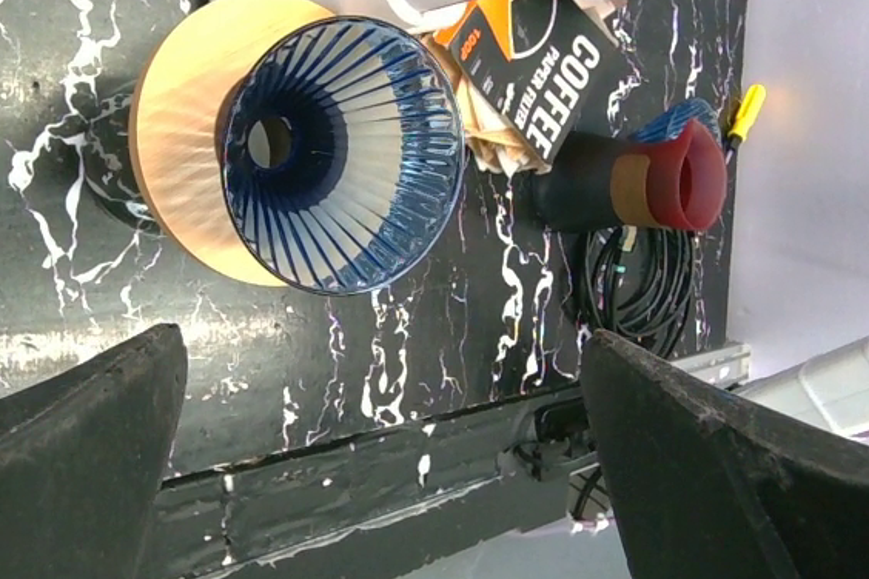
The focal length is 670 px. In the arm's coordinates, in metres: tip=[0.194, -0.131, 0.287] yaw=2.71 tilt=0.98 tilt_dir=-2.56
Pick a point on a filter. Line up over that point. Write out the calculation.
Filter: pixel (342, 123)
Where the gripper would land: (79, 254)
Offset right in the picture ≈ 0.075 m
Offset up in the picture ≈ 0.062 m
Picture right, in the arm's axes = (cos(yaw), sin(yaw)) = (cos(2.71), sin(2.71)) = (-0.908, 0.418)
Picture up, in the arm's axes = (-sin(yaw), cos(yaw)) = (-0.418, -0.908)
Move = offset right × picture right + offset up × picture up = 0.075 × (-0.908, 0.418) + 0.062 × (-0.418, -0.908) = (-0.094, -0.025) m
New position = tip + move = (0.194, -0.131) + (-0.094, -0.025) = (0.100, -0.156) m
Distance to move = √((-0.094)² + (-0.025)²) = 0.097 m
Lined up before the move (within 0.02 m)? 0.097 ≥ 0.02, so no
